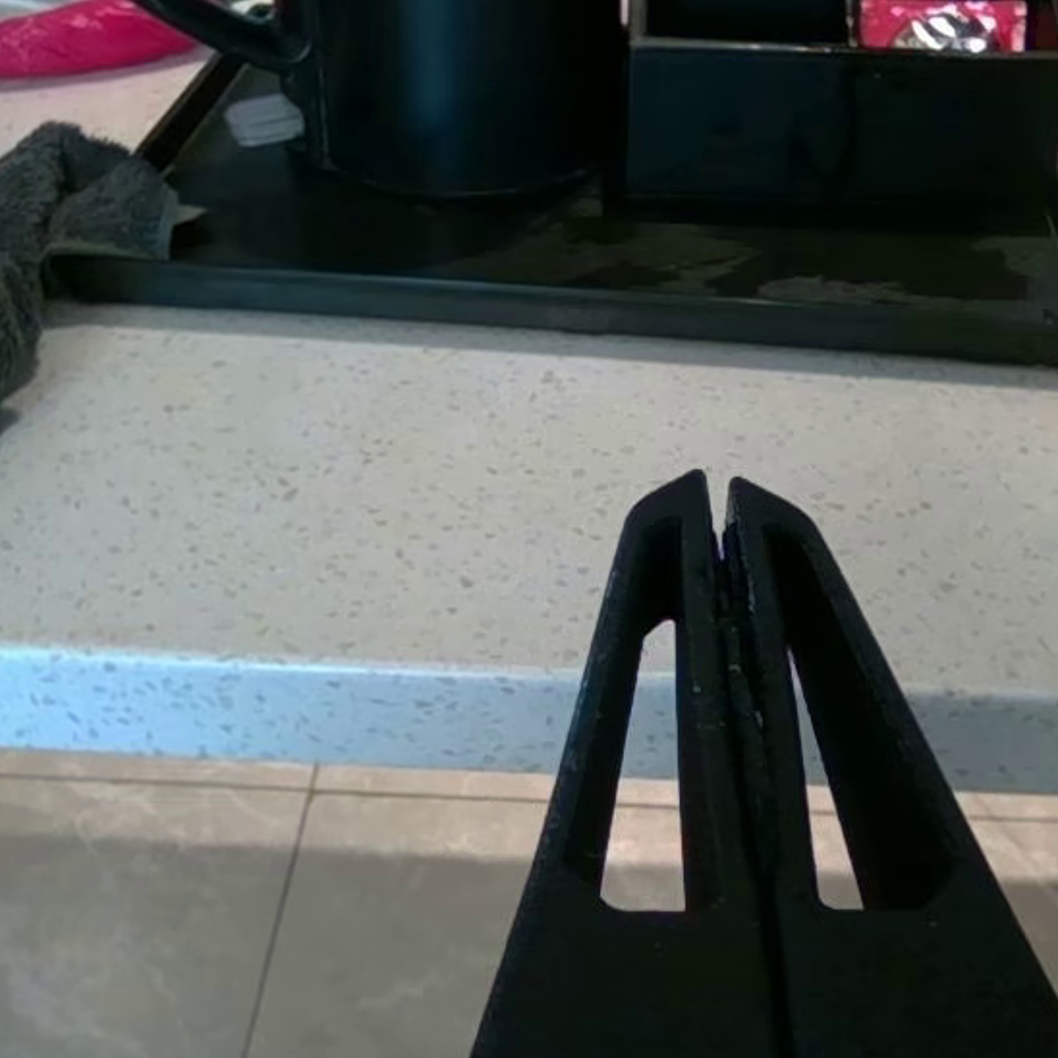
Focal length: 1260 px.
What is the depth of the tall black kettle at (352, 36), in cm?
46.0
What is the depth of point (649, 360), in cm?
41.4
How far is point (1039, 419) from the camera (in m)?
0.396
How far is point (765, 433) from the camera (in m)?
0.388
